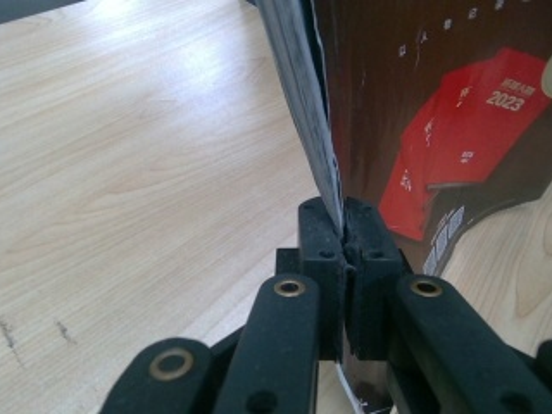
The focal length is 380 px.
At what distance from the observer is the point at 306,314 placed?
6.5 centimetres

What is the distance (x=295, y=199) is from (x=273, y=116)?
8.4cm

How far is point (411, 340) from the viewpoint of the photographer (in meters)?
0.065

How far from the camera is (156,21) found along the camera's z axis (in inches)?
14.72

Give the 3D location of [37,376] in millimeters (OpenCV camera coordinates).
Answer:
(-113, 81, 182)

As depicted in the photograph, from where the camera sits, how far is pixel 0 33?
343 millimetres

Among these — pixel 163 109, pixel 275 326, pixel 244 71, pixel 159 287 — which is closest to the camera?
pixel 275 326

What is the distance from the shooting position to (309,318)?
64 millimetres

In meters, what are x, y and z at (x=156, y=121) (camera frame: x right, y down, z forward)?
(-0.091, -0.065, 0.289)

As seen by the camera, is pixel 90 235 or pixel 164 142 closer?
pixel 90 235

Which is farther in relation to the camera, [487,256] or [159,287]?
[487,256]

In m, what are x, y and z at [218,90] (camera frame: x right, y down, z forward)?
(-0.048, -0.098, 0.316)

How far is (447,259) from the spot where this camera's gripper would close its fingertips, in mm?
150

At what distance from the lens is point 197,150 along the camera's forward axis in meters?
0.274

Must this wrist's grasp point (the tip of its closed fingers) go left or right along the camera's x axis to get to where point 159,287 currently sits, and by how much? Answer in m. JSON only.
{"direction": "left", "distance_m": 0.080}

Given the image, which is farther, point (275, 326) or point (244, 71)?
point (244, 71)

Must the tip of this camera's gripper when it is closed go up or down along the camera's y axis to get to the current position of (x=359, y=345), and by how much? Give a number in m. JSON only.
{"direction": "down", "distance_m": 0.023}

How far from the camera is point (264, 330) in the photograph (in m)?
0.061

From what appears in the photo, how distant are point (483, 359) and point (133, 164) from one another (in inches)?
9.89

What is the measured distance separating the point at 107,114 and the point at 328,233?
25.7 cm

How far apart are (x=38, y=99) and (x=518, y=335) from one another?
0.369m

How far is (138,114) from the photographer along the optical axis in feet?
0.959

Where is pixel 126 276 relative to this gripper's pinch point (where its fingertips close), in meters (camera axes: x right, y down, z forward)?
(-0.099, 0.032, 0.101)

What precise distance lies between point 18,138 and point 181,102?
117 millimetres

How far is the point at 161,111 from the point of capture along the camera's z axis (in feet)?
0.973

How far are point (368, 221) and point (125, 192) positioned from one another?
0.646 ft

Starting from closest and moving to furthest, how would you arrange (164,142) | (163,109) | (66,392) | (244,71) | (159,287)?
(66,392) < (159,287) < (164,142) < (163,109) < (244,71)
